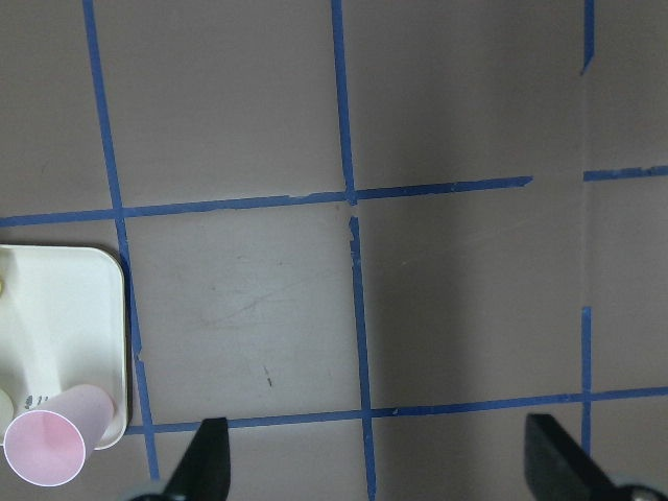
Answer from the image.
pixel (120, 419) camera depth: 53 centimetres
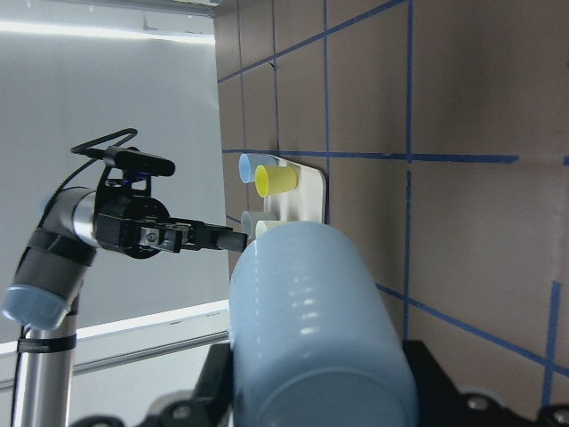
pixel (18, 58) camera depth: 179 centimetres
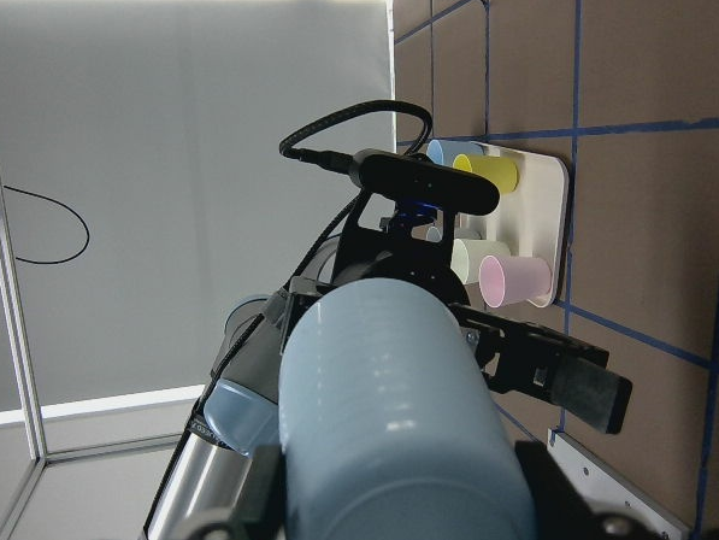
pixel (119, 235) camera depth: 203 centimetres
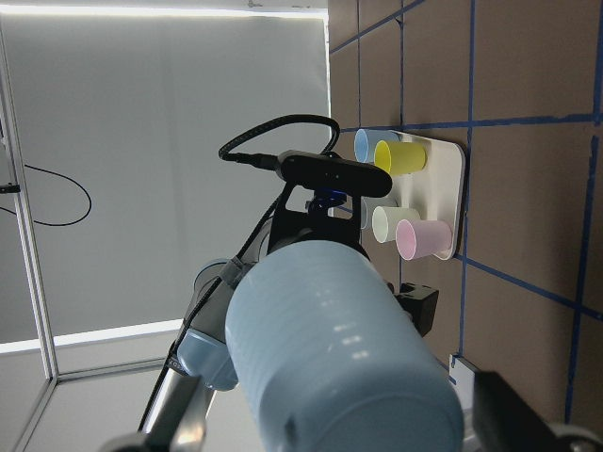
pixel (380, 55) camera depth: 104 centimetres
